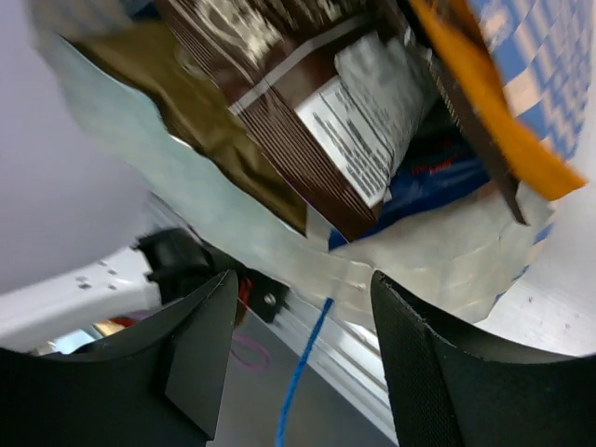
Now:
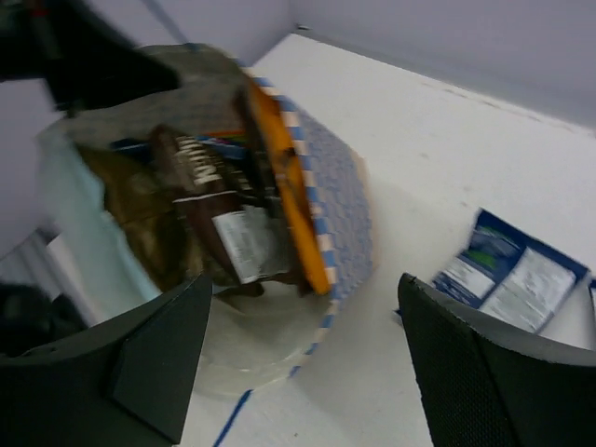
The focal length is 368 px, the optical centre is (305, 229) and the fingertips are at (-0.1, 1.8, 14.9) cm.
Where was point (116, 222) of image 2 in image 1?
[193, 148]
